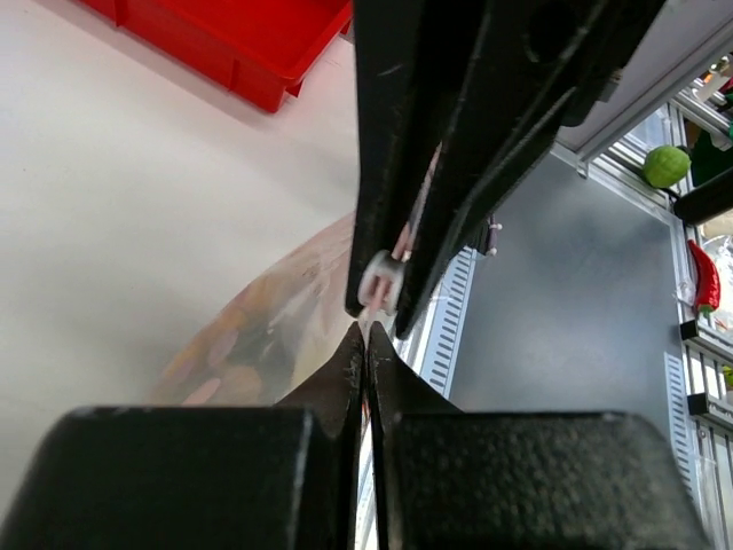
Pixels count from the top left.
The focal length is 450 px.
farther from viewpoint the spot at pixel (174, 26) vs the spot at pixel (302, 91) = the spot at pixel (302, 91)
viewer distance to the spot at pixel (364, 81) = 9.4 centimeters
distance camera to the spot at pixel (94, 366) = 37.6 centimeters
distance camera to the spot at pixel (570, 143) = 79.8 centimeters
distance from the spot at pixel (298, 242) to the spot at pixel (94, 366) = 23.0 centimeters
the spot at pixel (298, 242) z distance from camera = 50.4 centimeters
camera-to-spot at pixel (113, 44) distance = 52.0 centimeters
